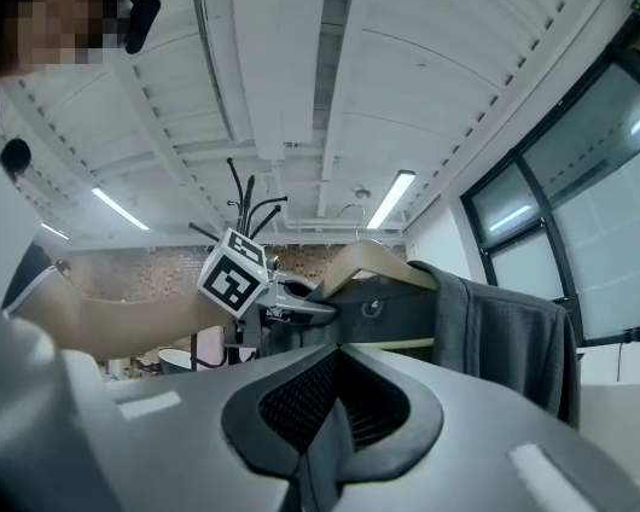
Of the two, the spot at (284, 244) and the spot at (191, 128), which is closest to the camera? Answer: the spot at (191, 128)
How far does the spot at (424, 310) lie from the point of view of this shot? I need it in metres. Answer: 0.18 metres
distance from the spot at (274, 135) to the spot at (231, 139)? I need it in metres. Answer: 0.41 metres
Range to the spot at (353, 176)? I need it in metres. Answer: 2.28 metres
Checking: how far is the spot at (191, 128) from the spot at (353, 176)? I need it in metres. Answer: 1.96 metres
camera to the spot at (336, 207) longer than camera to the spot at (231, 139)? Answer yes or no. Answer: yes
Camera distance of the spot at (274, 135)? I need it in metres. Answer: 1.36 metres
